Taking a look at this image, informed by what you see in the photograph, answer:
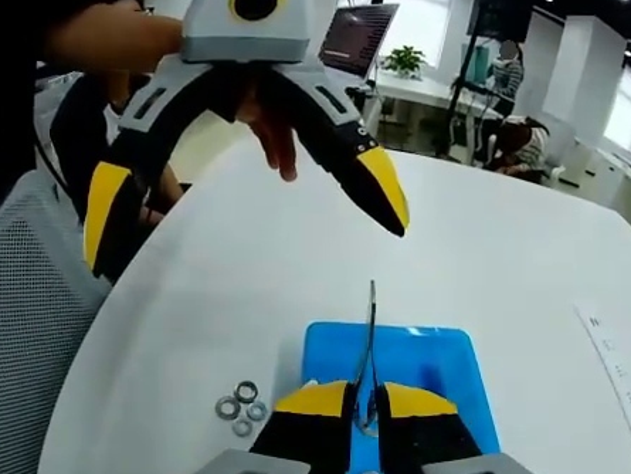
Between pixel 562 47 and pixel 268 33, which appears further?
pixel 562 47

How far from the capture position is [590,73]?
2094 mm

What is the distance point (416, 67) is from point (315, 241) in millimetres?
3019

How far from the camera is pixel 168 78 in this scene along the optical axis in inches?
5.41

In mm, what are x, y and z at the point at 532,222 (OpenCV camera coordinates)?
(409, -33, 463)

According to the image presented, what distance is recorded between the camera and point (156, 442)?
0.527 ft

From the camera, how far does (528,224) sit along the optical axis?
453 millimetres

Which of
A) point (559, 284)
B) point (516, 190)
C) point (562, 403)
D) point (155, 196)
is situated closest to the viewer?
point (562, 403)

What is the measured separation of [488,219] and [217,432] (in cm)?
49.3

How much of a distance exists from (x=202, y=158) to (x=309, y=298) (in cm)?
246.2

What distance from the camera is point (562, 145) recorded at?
1.467 meters

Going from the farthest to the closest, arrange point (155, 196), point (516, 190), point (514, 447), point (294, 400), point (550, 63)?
point (550, 63) > point (155, 196) > point (516, 190) > point (514, 447) > point (294, 400)

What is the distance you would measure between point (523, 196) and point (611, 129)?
15.109 feet

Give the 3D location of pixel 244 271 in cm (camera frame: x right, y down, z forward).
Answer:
(-7.7, 3.6, 31.4)

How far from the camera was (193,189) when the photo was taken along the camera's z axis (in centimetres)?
44.8

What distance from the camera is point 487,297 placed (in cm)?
30.2

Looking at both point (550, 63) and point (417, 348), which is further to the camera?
point (550, 63)

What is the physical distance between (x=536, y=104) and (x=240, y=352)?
4.706 m

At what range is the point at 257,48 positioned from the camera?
0.149 m

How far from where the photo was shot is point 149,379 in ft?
0.662

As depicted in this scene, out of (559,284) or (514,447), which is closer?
(514,447)

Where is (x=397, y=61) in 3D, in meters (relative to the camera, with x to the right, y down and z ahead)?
(0.751, -1.792, 2.584)

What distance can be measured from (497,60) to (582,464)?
7.116 feet
